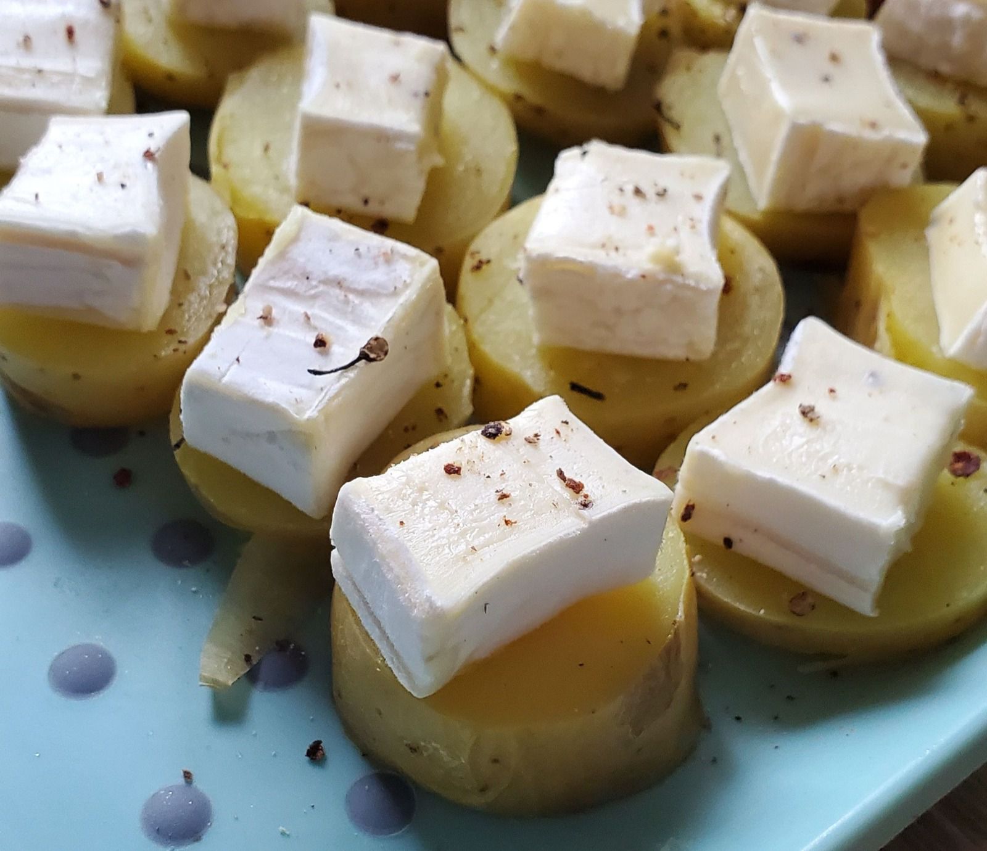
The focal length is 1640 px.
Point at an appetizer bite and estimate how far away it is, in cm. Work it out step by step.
Position in the image: (516, 619)
Edges: (441, 441), (590, 806)
Apparent span = sqrt((590 - 441)^2 + (806 - 441)^2) = 394 px
Actual span: about 4.3 cm
Distance = focal length * actual span / apparent span = 1640 * 4.3 / 394 = 17.9 cm
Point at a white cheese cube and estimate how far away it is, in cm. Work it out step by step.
Position in the image: (491, 538)
Edges: (350, 600), (643, 473)
Apparent span = sqrt((643 - 350)^2 + (600 - 473)^2) = 319 px
Actual span: about 3.4 cm
Distance = focal length * actual span / apparent span = 1640 * 3.4 / 319 = 17.5 cm
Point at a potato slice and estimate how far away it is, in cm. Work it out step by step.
Position in the image: (542, 703)
Edges: (355, 739), (693, 670)
Apparent span = sqrt((693 - 355)^2 + (739 - 670)^2) = 345 px
Actual span: about 3.9 cm
Distance = focal length * actual span / apparent span = 1640 * 3.9 / 345 = 18.5 cm
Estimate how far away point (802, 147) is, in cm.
23.0
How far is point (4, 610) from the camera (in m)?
0.20
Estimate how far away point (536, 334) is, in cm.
21.3
